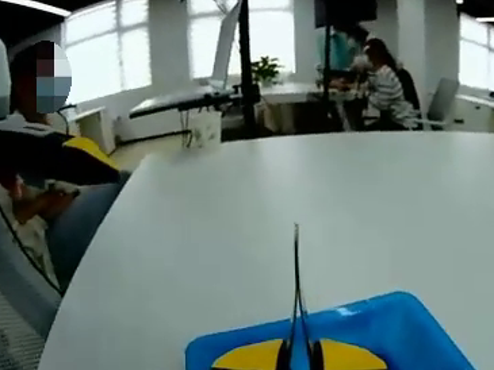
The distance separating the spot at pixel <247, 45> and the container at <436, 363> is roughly 2.8 ft.
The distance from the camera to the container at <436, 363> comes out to 0.3 ft.
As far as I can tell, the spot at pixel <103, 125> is 11.3 ft from the camera.
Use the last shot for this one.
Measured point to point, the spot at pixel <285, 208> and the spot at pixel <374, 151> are 1.0 ft apart.
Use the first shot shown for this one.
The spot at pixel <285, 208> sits 1.1 ft from the camera.
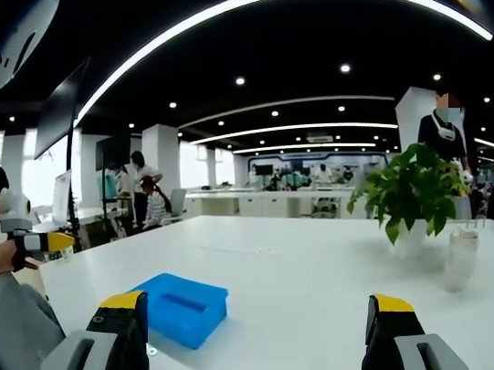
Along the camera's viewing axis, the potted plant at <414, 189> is 1.1 ft out.
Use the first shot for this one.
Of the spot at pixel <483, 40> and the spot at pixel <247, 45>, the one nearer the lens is the spot at pixel <247, 45>.
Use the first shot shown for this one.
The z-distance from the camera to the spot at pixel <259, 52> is 13.0 ft.
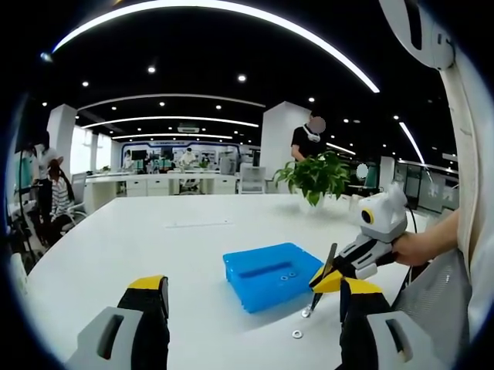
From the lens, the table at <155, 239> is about 1.3 ft away.
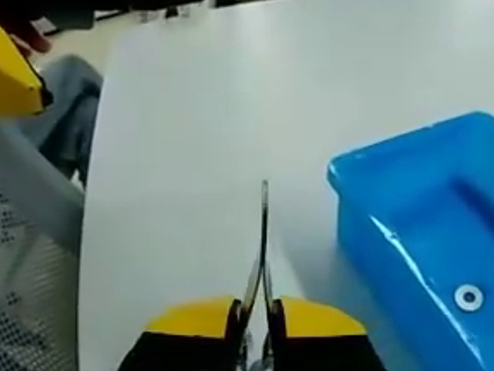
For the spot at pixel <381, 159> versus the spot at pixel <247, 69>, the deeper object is the spot at pixel <247, 69>.
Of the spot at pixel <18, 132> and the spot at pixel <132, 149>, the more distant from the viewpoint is the spot at pixel <132, 149>.
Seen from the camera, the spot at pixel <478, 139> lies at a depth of 0.6 ft.
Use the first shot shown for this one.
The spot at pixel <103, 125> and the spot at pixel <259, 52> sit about 8.0 ft from each other.
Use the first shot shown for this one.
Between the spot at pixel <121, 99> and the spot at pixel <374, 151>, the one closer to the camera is the spot at pixel <374, 151>.
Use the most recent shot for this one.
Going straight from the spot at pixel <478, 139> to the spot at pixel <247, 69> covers 0.9 ft.
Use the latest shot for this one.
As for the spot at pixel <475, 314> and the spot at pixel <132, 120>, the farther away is the spot at pixel <132, 120>.
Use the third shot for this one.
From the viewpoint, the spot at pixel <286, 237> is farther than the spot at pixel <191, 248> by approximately 0.4 ft.
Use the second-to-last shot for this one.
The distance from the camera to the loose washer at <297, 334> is 0.6 ft.
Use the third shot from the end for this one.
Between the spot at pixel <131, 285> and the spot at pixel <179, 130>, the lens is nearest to the spot at pixel <131, 285>.
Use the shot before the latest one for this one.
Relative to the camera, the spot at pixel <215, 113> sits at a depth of 14.6 ft.
